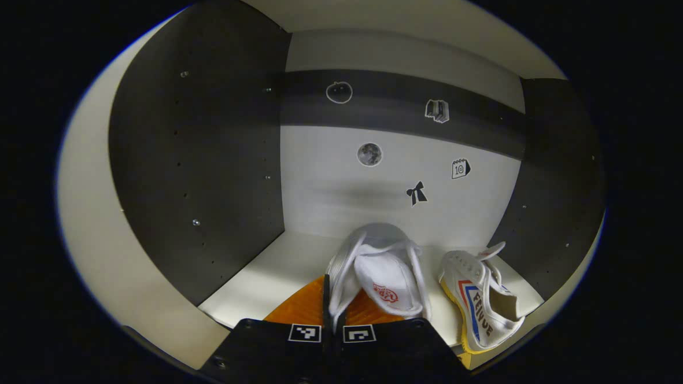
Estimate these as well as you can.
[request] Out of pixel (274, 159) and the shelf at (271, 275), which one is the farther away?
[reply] pixel (274, 159)
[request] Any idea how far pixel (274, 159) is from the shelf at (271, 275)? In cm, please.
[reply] 21.3 centimetres
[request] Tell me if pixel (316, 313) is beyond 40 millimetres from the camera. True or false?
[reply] true
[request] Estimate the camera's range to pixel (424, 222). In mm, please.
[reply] 327 millimetres
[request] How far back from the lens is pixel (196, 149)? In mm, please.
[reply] 123 millimetres
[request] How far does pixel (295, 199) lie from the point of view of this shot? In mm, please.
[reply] 354 millimetres
